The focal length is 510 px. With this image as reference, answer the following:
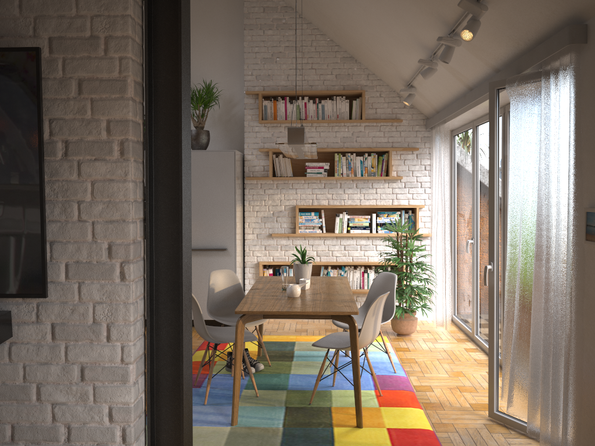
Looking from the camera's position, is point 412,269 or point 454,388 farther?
point 412,269

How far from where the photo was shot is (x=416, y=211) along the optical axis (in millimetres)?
6076

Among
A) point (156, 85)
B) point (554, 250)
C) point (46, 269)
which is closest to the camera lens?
point (46, 269)

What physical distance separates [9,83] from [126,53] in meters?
0.39

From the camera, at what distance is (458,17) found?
138 inches

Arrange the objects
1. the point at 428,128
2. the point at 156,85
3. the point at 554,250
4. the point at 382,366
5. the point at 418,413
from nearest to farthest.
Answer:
the point at 156,85 → the point at 554,250 → the point at 418,413 → the point at 382,366 → the point at 428,128

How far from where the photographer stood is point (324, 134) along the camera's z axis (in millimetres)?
6182

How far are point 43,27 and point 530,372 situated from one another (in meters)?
3.03

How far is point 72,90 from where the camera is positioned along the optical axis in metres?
1.79

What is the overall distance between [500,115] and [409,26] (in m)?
1.28

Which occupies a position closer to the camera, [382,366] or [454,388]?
[454,388]

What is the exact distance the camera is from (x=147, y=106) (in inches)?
74.2

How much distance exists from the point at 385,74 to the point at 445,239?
197cm

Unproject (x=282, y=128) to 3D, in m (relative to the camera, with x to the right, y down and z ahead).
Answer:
(-0.19, -0.87, 6.20)

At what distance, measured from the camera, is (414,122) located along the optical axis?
6.13m

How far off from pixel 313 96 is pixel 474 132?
2.04 m

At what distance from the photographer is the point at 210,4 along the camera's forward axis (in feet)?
21.3

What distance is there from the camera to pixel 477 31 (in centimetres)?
316

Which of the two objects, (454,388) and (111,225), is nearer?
(111,225)

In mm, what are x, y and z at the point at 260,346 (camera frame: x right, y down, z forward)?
(-338, 1331, 4714)

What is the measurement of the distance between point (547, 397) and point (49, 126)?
2863 millimetres

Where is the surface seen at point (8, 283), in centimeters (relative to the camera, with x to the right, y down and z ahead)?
(-98, 28, 174)

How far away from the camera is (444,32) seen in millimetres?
3842
